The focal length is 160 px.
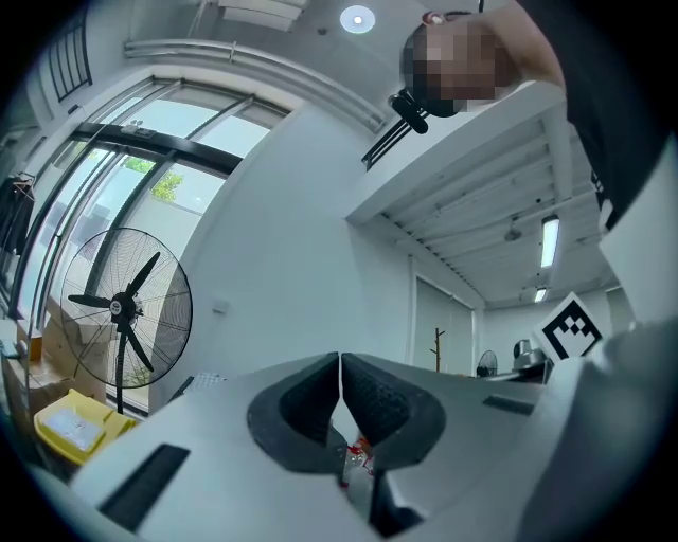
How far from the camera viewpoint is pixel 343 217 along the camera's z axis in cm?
179.4

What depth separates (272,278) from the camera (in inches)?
48.91

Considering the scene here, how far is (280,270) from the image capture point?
4.230ft

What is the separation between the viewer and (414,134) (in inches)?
41.11

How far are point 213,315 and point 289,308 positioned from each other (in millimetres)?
584

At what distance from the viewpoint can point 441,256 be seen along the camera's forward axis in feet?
8.635

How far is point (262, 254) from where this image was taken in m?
1.239

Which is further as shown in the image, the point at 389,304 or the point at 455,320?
the point at 455,320

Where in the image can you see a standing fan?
(125, 306)

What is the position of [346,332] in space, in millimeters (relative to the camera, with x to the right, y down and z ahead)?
(79, 594, 1482)

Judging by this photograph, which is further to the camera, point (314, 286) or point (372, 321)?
point (372, 321)

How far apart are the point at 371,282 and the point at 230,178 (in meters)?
1.806

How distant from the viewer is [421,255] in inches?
96.43

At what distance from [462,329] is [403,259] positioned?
2.783 meters

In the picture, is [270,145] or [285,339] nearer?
[285,339]

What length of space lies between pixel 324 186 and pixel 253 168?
810 millimetres

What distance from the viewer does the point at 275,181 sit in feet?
4.738

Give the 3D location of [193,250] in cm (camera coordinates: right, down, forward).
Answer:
(-109.6, -16.1, 95.3)
